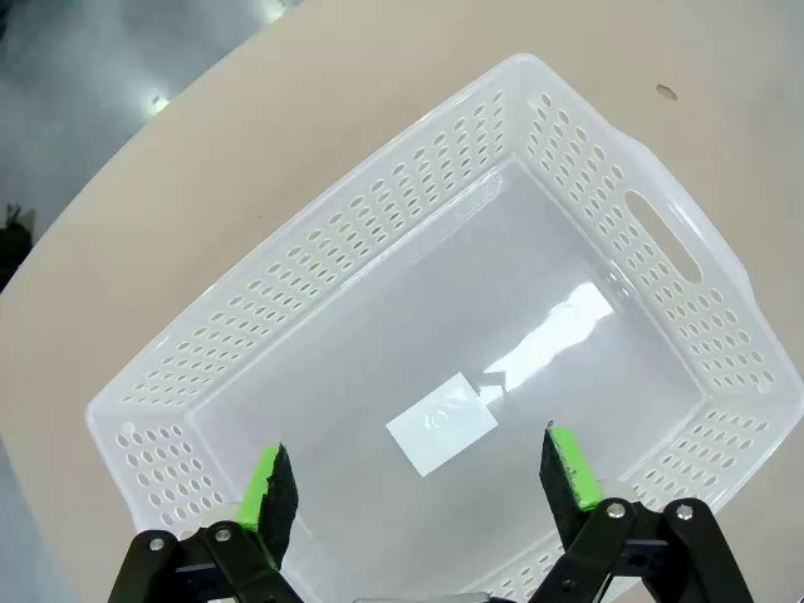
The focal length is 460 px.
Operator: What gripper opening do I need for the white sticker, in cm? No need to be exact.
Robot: 3 centimeters
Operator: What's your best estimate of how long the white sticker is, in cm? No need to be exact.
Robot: 5 centimeters
